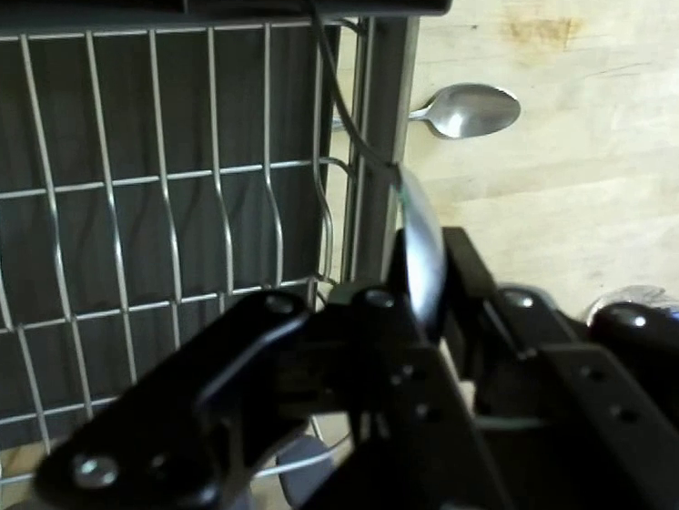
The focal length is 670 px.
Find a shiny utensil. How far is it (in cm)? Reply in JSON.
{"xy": [470, 109], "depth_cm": 47.1}
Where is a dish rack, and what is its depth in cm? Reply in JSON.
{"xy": [8, 198], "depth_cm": 35.8}
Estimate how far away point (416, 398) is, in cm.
9.1
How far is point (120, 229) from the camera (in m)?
0.386
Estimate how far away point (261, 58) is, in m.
0.363
